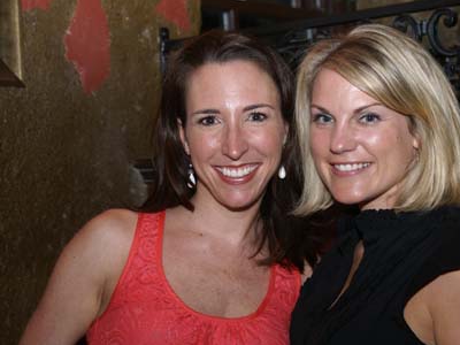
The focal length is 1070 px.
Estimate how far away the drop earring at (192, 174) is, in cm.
148.0
